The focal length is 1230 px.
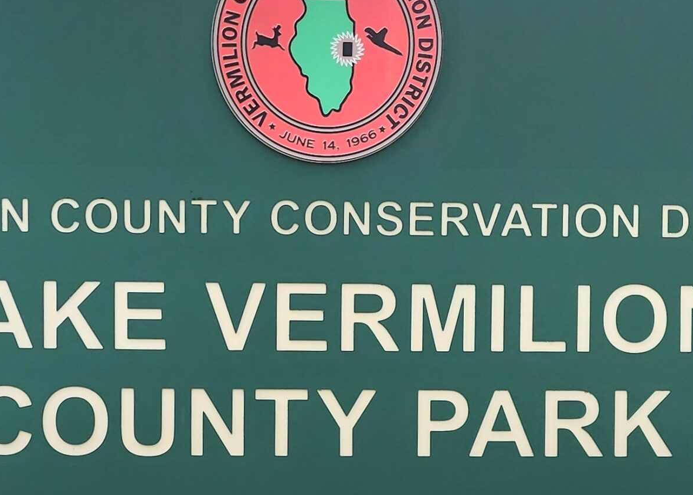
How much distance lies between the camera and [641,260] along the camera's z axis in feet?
10.7

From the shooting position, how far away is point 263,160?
3234 mm

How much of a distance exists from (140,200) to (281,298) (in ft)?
1.46

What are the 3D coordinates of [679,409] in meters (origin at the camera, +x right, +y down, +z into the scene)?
(0.86, 0.42, 3.19)

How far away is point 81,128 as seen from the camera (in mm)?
3230

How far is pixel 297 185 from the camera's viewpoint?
3.23 metres

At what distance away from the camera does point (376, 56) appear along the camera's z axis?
10.7 feet

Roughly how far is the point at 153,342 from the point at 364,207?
25.6 inches

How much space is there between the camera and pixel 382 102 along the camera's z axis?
128 inches

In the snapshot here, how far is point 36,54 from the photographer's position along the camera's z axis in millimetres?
3257

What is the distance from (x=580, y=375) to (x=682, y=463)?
34 cm

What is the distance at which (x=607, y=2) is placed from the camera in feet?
11.1

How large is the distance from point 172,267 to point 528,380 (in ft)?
3.17

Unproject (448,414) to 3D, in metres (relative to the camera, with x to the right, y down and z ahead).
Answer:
(0.26, 0.43, 3.17)

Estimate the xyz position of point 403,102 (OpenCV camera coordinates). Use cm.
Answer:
(15, -37, 326)

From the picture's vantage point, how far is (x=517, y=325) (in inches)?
126

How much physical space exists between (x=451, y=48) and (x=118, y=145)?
906mm

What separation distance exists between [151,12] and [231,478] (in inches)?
48.6
